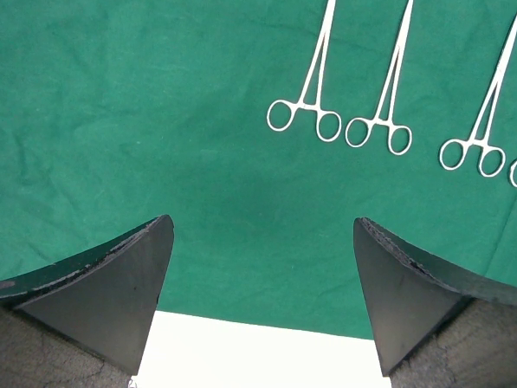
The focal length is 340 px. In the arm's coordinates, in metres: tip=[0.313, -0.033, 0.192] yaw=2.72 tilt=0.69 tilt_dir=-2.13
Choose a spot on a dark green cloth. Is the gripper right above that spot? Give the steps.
Dark green cloth: at (141, 80)
Going straight down, the gripper lands at: (251, 164)
Offset right in the image ≈ -0.094 m
Offset up in the image ≈ 0.076 m
Image right, in the arm's axes = (cos(yaw), sin(yaw)) = (cos(2.72), sin(2.72)) = (-0.912, 0.409)
Image up, in the arm's axes = (-sin(yaw), cos(yaw)) = (-0.409, -0.912)
Move = offset right × image right + offset up × image up = -0.094 × (-0.912, 0.409) + 0.076 × (-0.409, -0.912) = (0.055, -0.108) m
Goal = tip + move = (0.313, -0.033) + (0.055, -0.108) = (0.368, -0.141) m
Length of the move = √(0.055² + (-0.108)²) = 0.121 m
Lined up (within 0.02 m)? 0.121 ≥ 0.02, so no
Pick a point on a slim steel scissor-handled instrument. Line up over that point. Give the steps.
Slim steel scissor-handled instrument: at (370, 123)
Going straight down, the gripper lands at: (251, 164)
Offset right in the image ≈ 0.111 m
Offset up in the image ≈ 0.039 m
Image right, in the arm's axes = (cos(yaw), sin(yaw)) = (cos(2.72), sin(2.72)) = (-0.912, 0.409)
Image up, in the arm's axes = (-sin(yaw), cos(yaw)) = (-0.409, -0.912)
Move = offset right × image right + offset up × image up = 0.111 × (-0.912, 0.409) + 0.039 × (-0.409, -0.912) = (-0.117, 0.010) m
Goal = tip + move = (0.313, -0.033) + (-0.117, 0.010) = (0.196, -0.023) m
Length of the move = √((-0.117)² + 0.010²) = 0.117 m
Lined up to begin with (within 0.02 m)? 0.117 ≥ 0.02, so no
